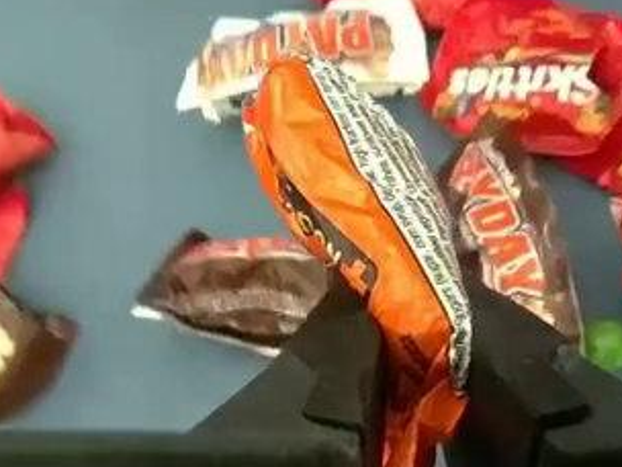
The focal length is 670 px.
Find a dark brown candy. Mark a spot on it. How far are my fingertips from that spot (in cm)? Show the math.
Where the fingertips would meet: at (406, 305), depth: about 11.0 cm
Dark brown candy: at (238, 287), depth: about 20.7 cm
Ahead = object depth - fingertip depth = 20.7 - 11.0 = 9.7 cm
Right of the fingertips: about -4.3 cm
Down from the fingertips: about 1.2 cm
Distance = sqrt(ahead^2 + right^2 + down^2) = sqrt(9.7^2 + (-4.3)^2 + 1.2^2) = 10.7 cm
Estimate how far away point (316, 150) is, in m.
0.09
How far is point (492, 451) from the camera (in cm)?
7.2
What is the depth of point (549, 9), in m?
0.24
